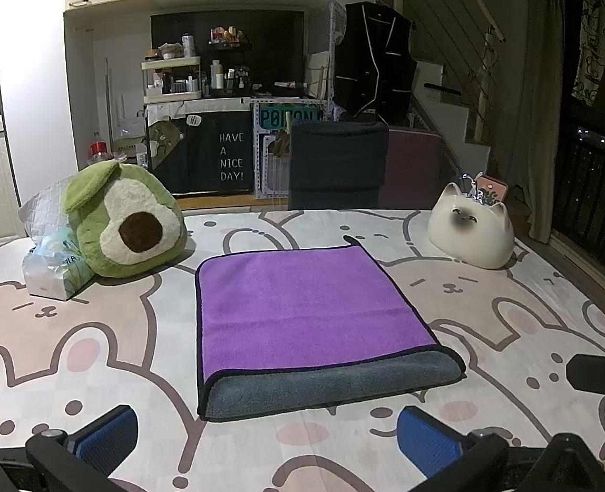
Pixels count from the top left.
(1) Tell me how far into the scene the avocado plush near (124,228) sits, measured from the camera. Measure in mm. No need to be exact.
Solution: about 528 millimetres
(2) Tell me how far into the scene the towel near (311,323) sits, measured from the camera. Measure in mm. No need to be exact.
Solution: about 477 millimetres
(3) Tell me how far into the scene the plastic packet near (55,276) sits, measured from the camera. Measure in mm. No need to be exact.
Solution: about 477 millimetres
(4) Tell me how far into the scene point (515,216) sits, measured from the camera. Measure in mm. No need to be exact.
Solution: about 2741 millimetres
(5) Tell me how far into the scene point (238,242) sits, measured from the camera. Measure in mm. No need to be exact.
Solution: about 675 millimetres
